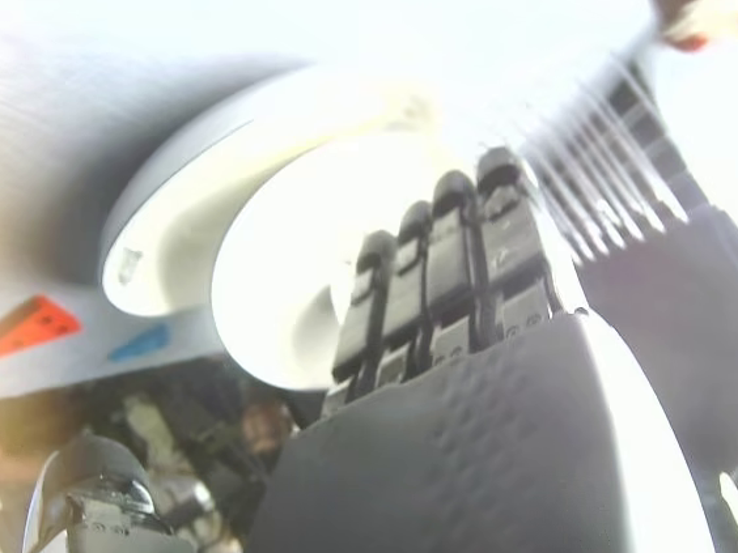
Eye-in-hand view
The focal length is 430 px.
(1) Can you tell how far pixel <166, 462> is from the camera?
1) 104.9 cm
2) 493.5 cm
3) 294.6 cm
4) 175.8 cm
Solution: 4
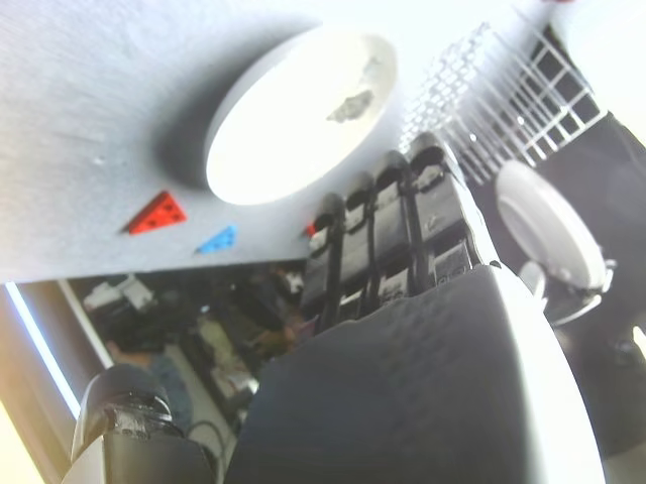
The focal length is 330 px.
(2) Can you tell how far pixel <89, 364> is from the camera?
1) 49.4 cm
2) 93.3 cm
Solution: 1
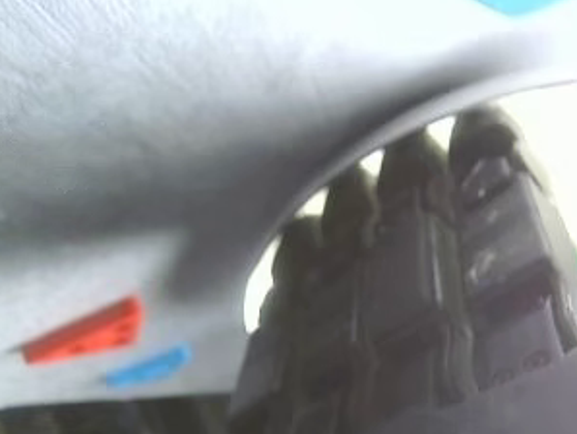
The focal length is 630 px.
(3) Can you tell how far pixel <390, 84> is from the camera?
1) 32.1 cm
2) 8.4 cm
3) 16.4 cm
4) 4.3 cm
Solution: 3
